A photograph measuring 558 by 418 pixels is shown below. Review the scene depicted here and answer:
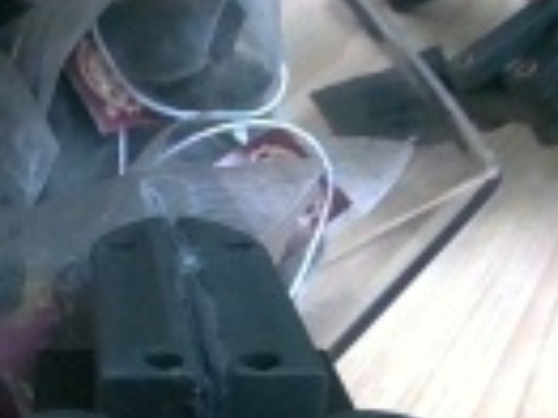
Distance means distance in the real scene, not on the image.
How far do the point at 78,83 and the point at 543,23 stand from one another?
13.4cm

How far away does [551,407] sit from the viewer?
0.241 meters

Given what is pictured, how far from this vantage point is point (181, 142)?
16.4 centimetres

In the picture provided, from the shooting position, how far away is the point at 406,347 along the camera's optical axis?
0.244m

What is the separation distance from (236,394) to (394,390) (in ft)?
0.525

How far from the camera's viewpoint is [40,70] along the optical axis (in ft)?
0.486

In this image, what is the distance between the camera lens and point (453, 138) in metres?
0.185

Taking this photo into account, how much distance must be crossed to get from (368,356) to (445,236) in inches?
3.14

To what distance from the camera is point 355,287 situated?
164 millimetres

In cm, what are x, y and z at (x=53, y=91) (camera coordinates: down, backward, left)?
(-2.0, -15.2, 3.8)

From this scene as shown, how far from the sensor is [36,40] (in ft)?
0.492

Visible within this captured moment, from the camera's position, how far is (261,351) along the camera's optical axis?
0.275 feet

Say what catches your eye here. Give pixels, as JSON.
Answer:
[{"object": "clear dispenser tray", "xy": [428, 215]}]

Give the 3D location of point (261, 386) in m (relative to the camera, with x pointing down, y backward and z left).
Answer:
(0.015, -0.080, 0.002)
